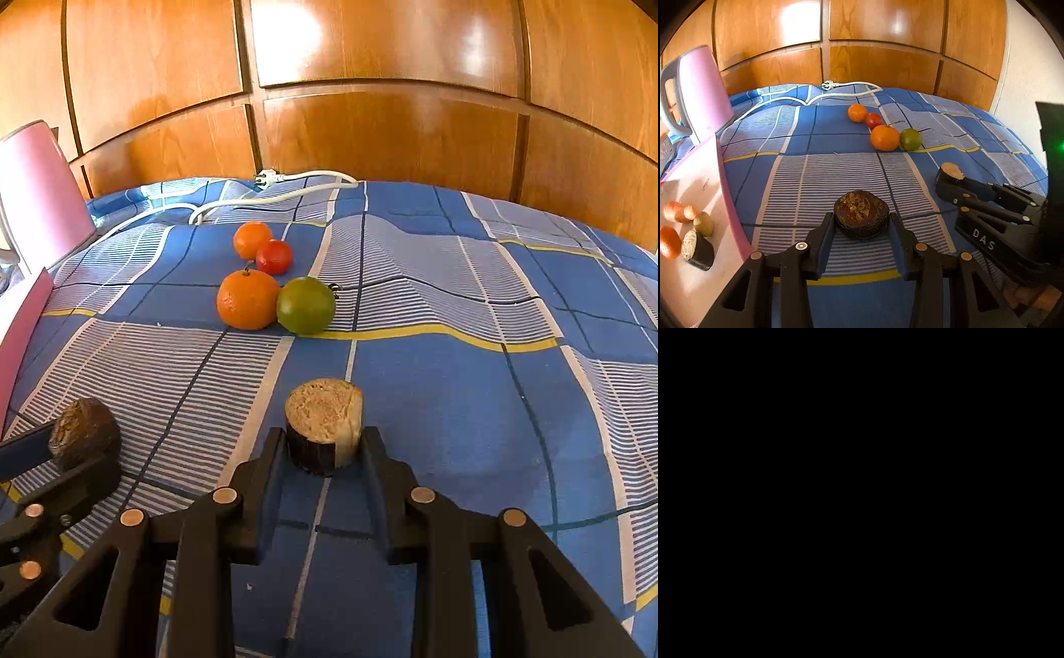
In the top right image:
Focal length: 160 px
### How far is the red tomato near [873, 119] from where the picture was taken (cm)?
approx. 24.5 cm

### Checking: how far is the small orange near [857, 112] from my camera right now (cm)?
approx. 25.2 cm

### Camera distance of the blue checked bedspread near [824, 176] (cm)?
approx. 16.7 cm

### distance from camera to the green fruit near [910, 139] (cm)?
approx. 20.1 cm

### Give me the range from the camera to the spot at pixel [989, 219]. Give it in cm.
approx. 7.7 cm

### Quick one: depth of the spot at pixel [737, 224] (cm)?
approx. 9.8 cm

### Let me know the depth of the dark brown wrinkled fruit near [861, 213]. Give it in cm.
approx. 10.9 cm

